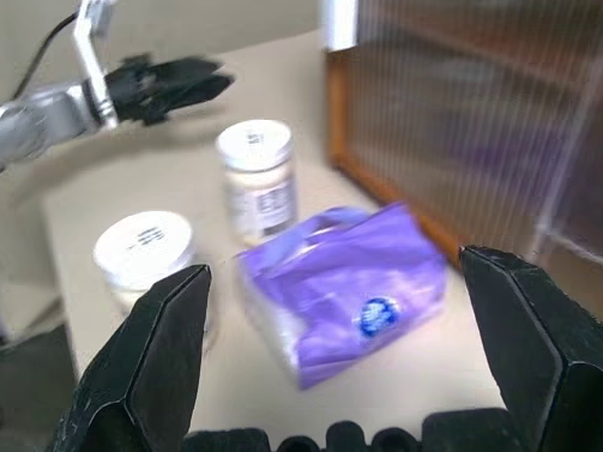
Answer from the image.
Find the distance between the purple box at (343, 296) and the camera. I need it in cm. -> I'd estimate 28.3 centimeters.
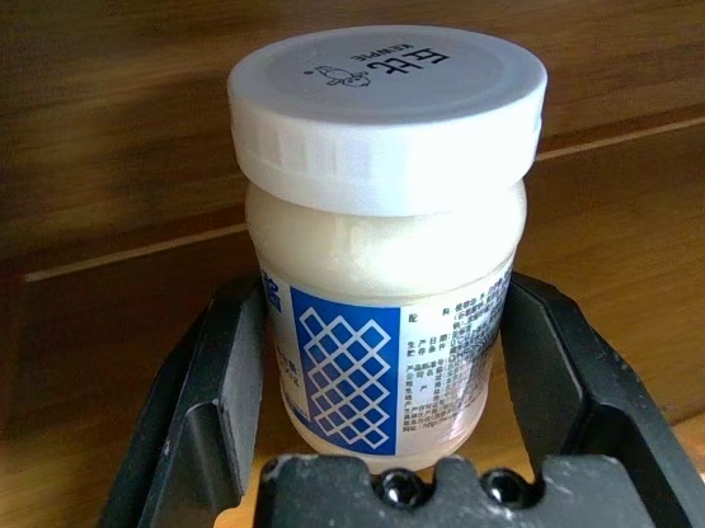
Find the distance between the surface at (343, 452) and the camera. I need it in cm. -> I'd estimate 10.9 centimeters.
